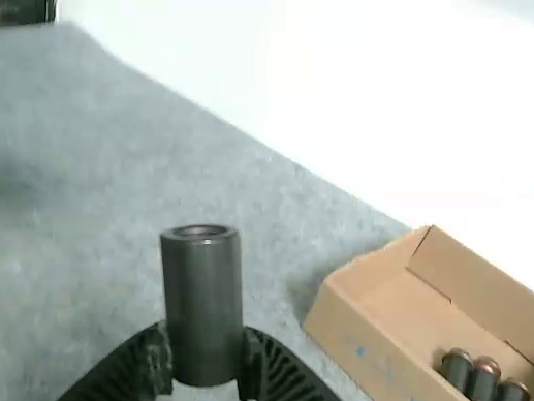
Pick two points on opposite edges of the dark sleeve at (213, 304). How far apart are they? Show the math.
Real size ≈ 2.0 cm
Opposite edges: (165, 308), (242, 303)
Apparent size = √((242 - 165)² + (308 - 303)²) = 77 px
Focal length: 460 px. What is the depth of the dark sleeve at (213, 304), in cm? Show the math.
Depth = focal length · real size / apparent size = 460 · 2.0 / 77 = 11.9 cm
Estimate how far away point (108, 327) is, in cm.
30.4
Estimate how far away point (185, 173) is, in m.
0.47
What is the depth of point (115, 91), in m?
0.58
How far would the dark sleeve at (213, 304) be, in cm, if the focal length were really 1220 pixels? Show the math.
Depth = focal length · real size / apparent size = 1220 · 2.0 / 77 = 31.7 cm
